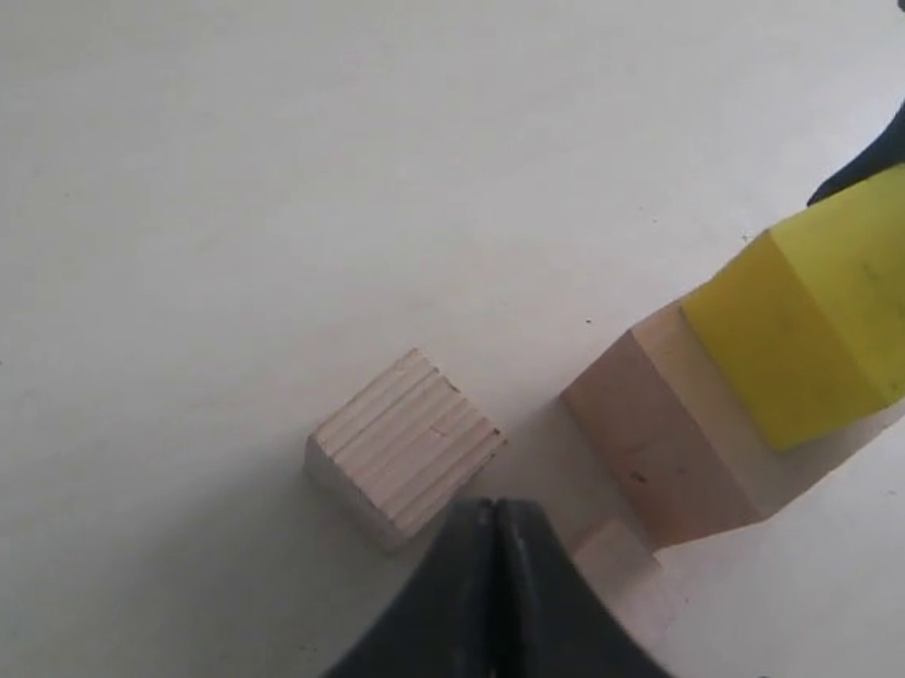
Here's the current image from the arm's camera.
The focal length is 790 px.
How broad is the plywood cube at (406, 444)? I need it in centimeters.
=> Roughly 6 cm.
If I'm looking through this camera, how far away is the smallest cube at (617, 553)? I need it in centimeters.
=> That's 29 cm.
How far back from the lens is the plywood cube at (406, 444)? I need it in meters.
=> Around 0.27 m.
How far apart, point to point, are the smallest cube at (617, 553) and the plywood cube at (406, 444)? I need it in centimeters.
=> roughly 9 cm
